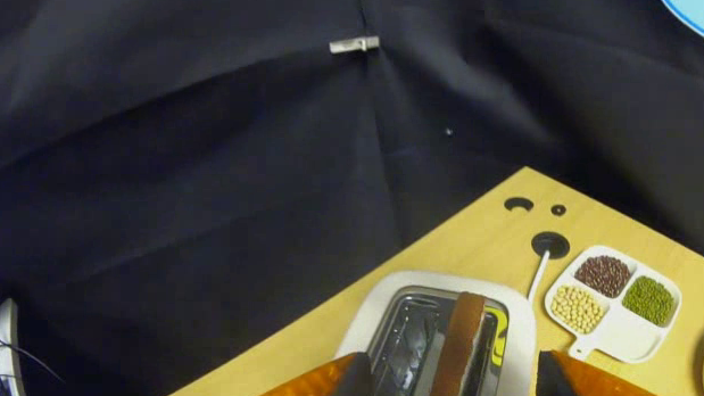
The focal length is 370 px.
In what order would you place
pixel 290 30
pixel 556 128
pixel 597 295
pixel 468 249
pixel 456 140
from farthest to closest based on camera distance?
pixel 456 140 > pixel 290 30 > pixel 556 128 > pixel 468 249 > pixel 597 295

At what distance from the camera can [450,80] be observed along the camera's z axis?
2.209 feet

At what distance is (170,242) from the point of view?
63.7cm

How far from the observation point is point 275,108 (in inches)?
26.04

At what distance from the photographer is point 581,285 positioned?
1.212 ft

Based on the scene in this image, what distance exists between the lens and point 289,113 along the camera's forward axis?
0.68 metres

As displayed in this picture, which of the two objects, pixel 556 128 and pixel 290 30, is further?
pixel 290 30

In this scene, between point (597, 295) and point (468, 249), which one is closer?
point (597, 295)

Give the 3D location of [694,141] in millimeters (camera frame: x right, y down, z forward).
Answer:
(452, -100, 342)

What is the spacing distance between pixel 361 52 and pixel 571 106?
42.4cm

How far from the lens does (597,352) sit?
1.001 ft

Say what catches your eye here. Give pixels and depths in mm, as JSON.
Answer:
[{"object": "wooden table", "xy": [471, 241], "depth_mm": 497}, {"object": "white divided dish", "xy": [614, 304], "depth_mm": 334}]

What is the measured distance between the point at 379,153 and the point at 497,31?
400 millimetres

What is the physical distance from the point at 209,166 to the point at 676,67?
74.6cm

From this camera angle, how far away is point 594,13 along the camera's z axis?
1.262 feet

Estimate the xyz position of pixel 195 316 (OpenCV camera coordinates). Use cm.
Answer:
(-34.6, 26.9, 70.0)

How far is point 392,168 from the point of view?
0.86m

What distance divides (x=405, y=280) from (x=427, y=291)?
0.74 inches
